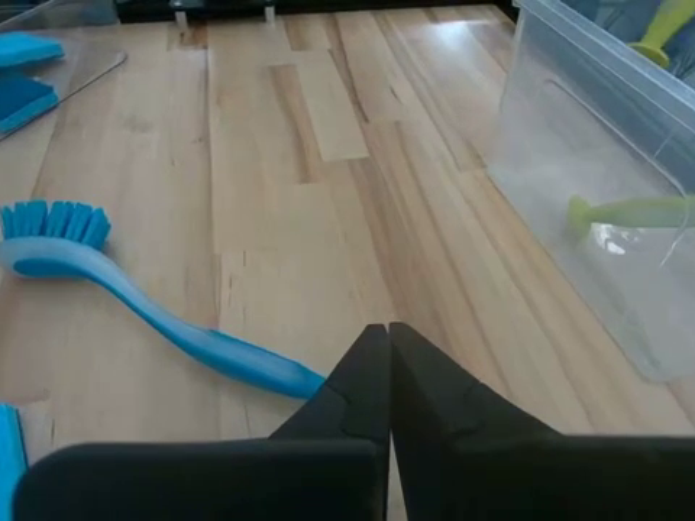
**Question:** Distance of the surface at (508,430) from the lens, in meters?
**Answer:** Its depth is about 0.060 m.

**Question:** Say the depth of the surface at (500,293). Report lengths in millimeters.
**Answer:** I'd say 315 mm.

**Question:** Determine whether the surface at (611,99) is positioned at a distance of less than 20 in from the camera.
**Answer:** Yes.

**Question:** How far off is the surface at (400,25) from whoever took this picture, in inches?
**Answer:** It's 23.1 in away.

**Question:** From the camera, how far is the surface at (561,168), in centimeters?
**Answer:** Approximately 31.4 cm.

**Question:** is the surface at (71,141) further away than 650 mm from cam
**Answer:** No.

